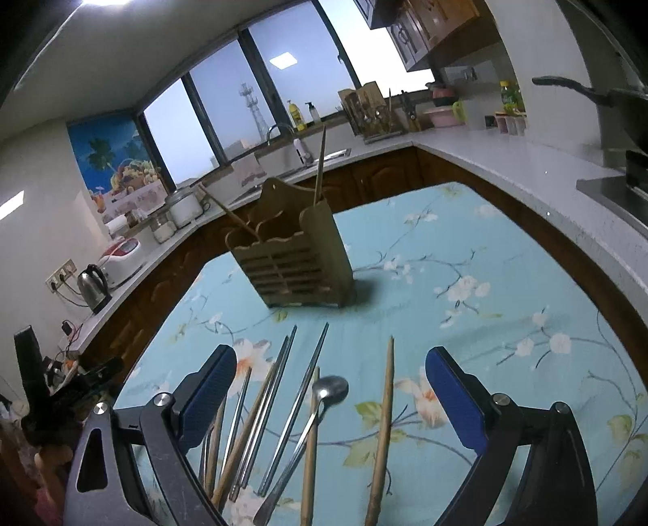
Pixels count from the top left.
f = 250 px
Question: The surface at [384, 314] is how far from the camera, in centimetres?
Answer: Around 29.4 centimetres

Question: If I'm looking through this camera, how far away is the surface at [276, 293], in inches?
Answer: Around 14.7 inches

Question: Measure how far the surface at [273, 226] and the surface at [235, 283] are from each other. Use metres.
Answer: Around 0.262 metres

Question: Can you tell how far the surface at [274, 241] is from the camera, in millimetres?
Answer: Around 307 millimetres

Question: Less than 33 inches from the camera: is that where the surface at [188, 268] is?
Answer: No

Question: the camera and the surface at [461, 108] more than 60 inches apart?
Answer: No

